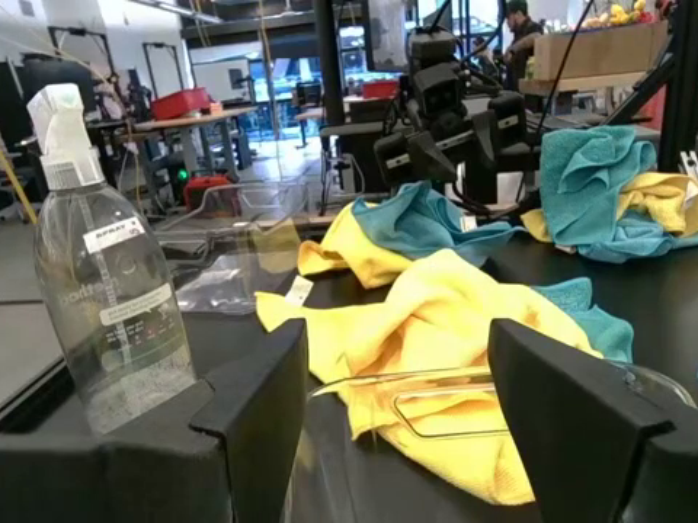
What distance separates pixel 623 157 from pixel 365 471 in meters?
0.550

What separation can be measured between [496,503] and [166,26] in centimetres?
611.0

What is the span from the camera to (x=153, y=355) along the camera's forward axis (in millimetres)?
330

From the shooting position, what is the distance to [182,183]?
488.4cm

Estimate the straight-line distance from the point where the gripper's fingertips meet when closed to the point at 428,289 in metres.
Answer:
0.276

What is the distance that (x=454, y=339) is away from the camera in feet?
1.116

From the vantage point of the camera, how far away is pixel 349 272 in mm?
633

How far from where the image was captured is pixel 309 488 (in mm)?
301

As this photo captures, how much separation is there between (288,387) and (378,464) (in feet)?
0.834

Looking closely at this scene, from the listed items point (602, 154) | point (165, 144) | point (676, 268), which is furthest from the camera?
point (165, 144)

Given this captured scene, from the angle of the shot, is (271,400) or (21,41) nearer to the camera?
(271,400)

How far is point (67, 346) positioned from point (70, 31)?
5.109 metres

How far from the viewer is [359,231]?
1.933ft

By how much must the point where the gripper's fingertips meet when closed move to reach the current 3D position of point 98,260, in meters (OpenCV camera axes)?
(-0.168, -0.021, 0.185)

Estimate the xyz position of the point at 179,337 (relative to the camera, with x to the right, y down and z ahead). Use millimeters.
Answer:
(-125, 57, 351)

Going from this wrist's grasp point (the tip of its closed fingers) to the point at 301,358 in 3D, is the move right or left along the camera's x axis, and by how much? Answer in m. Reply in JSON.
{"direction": "left", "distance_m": 0.022}

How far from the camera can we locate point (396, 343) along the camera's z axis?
1.202ft

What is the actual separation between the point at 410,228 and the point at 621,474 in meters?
0.545

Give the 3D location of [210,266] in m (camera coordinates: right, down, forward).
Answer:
(-0.196, 0.007, 0.670)

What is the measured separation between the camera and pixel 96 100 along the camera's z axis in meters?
3.813

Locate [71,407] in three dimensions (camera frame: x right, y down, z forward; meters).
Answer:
(-0.250, 0.132, 0.425)

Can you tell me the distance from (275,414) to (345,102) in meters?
1.224

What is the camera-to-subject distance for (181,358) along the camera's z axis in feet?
1.162

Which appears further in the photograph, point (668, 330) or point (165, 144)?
point (165, 144)

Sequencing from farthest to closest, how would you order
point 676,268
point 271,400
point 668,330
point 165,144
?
point 165,144
point 676,268
point 668,330
point 271,400

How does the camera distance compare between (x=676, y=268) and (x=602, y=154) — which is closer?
(x=676, y=268)

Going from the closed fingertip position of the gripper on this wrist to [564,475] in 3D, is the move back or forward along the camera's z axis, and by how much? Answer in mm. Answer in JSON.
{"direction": "back", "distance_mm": 34}
